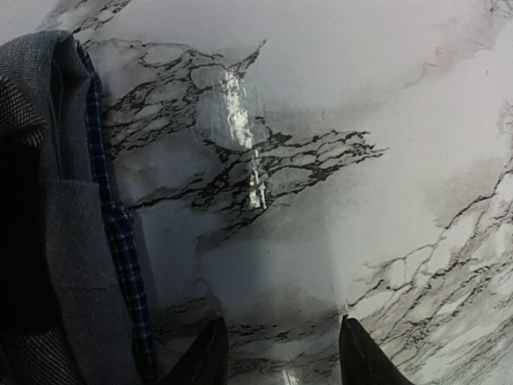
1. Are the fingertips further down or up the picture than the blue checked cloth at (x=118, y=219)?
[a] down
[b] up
[a] down
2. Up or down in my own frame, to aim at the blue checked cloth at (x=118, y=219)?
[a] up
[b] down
[a] up
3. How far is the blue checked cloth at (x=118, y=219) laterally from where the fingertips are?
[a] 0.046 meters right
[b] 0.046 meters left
[b] 0.046 meters left
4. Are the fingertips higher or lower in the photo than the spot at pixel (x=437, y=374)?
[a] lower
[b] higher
[b] higher
